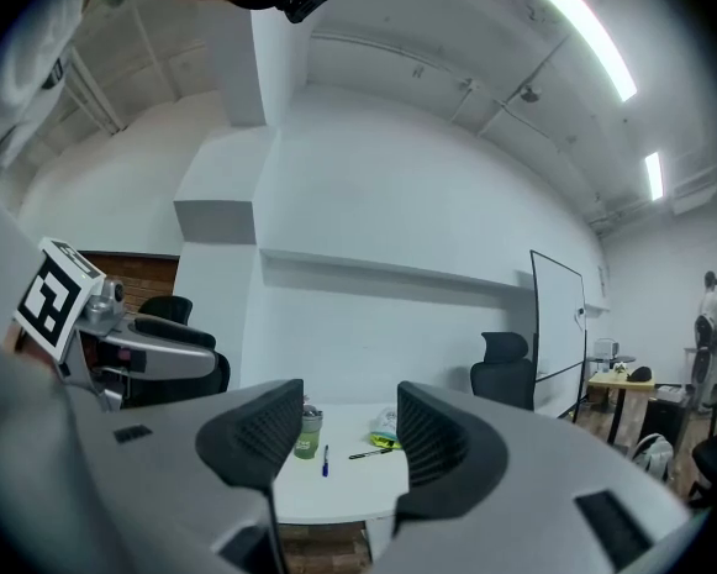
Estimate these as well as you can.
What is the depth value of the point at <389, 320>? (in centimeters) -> Approx. 101.4 cm
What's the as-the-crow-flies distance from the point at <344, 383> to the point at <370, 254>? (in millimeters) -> Approx. 669 mm
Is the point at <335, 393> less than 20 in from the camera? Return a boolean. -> False
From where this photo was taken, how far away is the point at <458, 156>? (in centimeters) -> Approx. 123.0 cm
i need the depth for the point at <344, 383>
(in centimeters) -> Approx. 90.2 cm
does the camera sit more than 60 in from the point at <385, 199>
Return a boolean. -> False
